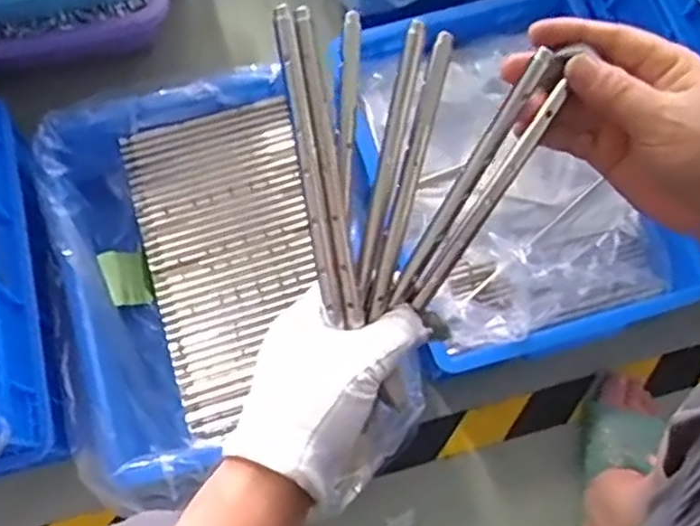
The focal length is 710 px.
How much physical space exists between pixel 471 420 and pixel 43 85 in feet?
2.411

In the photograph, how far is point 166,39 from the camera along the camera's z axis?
3.245 feet

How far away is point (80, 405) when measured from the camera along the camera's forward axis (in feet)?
2.351

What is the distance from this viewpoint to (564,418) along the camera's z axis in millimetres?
833

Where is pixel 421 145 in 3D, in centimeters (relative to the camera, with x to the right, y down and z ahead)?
(3.5, -5.7, 35.2)

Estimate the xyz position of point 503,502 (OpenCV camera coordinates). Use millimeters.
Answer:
(166, 259, 769)

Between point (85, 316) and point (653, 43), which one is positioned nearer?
point (653, 43)

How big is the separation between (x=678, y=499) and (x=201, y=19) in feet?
2.682

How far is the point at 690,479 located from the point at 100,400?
1.722 ft

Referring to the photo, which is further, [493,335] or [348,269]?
[493,335]

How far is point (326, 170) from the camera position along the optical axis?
337mm

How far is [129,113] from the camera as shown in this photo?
2.539 ft

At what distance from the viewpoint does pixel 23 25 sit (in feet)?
2.752

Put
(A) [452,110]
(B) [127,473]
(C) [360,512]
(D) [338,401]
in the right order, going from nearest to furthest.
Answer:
(D) [338,401]
(B) [127,473]
(C) [360,512]
(A) [452,110]

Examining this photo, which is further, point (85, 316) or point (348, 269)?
point (85, 316)

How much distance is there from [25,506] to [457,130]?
679 millimetres

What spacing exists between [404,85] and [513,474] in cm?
56.4

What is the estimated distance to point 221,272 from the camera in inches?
30.17

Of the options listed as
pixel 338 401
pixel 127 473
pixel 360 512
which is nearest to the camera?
pixel 338 401

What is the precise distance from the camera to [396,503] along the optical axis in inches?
29.66

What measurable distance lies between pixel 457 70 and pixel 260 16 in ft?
0.904

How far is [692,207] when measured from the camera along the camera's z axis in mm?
338

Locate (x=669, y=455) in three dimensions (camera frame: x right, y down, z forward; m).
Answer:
(0.221, 0.133, 0.498)
